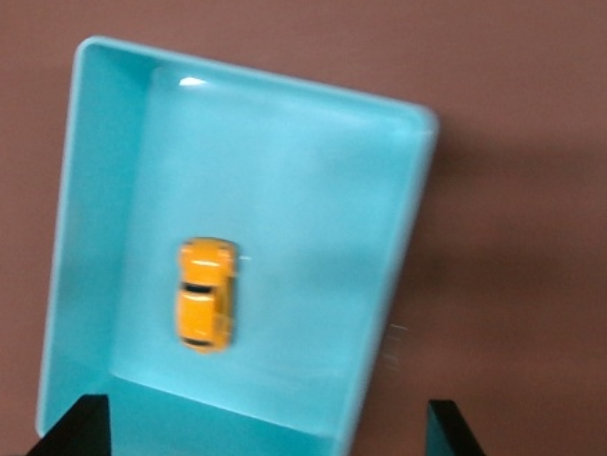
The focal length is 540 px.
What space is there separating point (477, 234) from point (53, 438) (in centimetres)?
37.6

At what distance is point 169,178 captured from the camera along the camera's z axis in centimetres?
47.2

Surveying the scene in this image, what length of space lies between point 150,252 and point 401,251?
22.4 centimetres

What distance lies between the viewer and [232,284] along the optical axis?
481 millimetres

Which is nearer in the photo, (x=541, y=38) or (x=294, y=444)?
(x=541, y=38)

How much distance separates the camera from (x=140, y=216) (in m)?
0.484

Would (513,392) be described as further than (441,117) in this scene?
Yes

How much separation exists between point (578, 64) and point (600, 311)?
19.7cm

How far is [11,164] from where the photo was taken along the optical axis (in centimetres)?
49.4

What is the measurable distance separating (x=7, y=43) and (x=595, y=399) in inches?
23.40

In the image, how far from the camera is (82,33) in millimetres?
459

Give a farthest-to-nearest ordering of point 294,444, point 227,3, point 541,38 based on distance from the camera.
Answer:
1. point 294,444
2. point 227,3
3. point 541,38

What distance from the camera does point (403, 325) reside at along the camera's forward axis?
46.4 cm

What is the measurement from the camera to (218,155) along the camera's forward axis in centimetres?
46.1

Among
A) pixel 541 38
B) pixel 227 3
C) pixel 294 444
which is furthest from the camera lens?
pixel 294 444

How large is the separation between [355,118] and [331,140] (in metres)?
0.026

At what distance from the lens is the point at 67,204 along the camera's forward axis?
388mm

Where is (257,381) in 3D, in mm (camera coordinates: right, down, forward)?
(-43, 142, 497)

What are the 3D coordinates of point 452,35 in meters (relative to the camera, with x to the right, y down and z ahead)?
(0.114, -0.148, 0.411)

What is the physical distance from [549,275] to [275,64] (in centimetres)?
28.2

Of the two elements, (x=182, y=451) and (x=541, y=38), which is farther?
(x=182, y=451)

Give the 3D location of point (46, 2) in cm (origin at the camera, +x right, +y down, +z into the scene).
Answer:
(-22.1, -19.4, 45.9)

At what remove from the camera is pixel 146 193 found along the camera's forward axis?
47.9 centimetres
